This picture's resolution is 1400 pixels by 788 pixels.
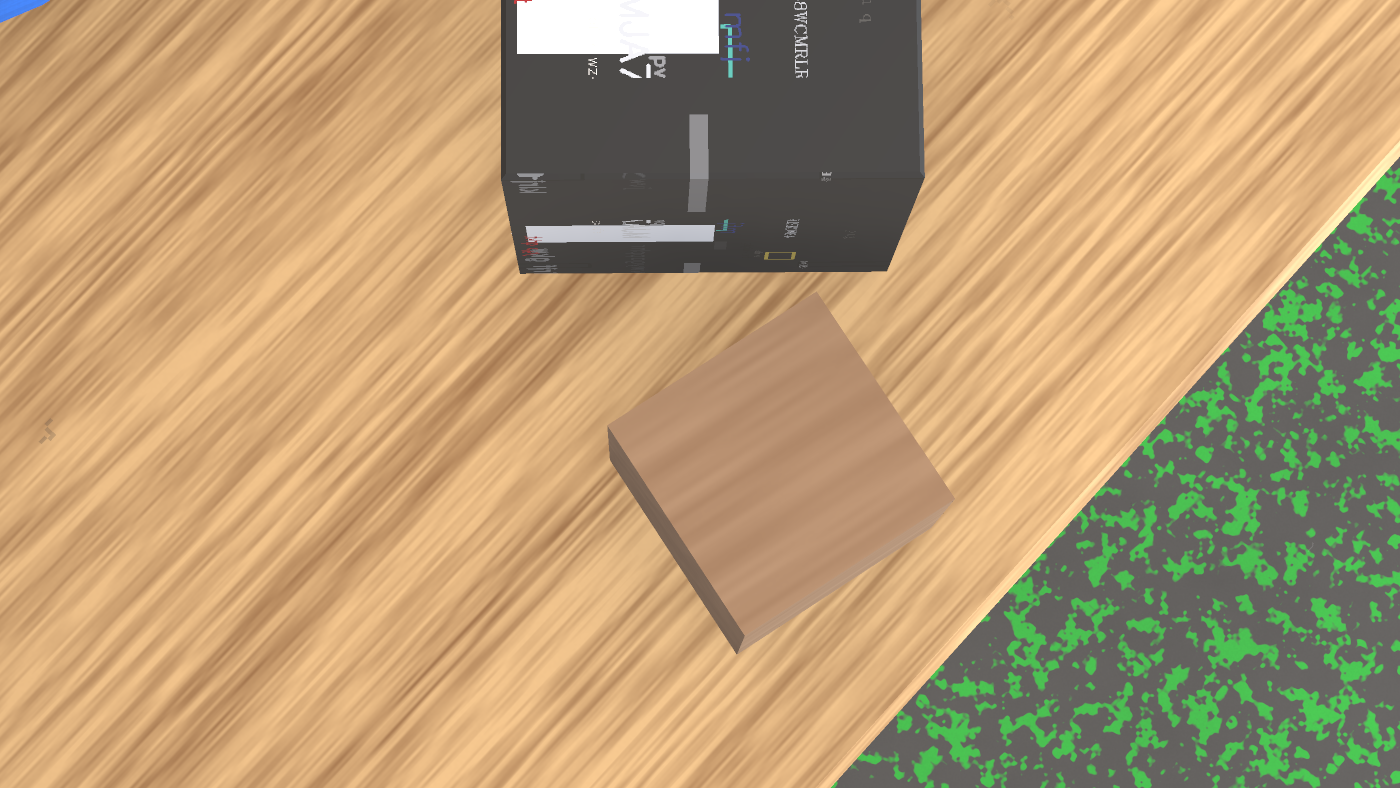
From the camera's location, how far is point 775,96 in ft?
1.512

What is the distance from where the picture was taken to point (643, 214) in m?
0.483

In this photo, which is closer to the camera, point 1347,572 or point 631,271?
point 631,271

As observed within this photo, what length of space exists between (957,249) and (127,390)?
0.492 feet

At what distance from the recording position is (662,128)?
46.0cm

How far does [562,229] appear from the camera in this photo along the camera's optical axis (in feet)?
1.621

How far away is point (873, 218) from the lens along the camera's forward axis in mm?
488

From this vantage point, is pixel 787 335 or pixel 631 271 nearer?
pixel 787 335

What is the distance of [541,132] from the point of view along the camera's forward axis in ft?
1.506

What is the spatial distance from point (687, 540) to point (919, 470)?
4.0 centimetres

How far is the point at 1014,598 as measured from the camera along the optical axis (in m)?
1.157

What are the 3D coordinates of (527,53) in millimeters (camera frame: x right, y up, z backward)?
(-27, 53, -461)

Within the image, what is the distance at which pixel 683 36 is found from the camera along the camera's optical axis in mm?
462

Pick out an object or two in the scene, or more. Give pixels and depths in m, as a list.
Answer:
- block (777, 472): 0.484 m

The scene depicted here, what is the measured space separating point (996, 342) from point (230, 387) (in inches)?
5.38

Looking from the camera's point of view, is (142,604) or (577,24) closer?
(577,24)

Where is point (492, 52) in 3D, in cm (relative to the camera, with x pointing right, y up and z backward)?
(-3.8, 6.2, -53.7)

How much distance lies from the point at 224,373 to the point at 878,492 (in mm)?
123
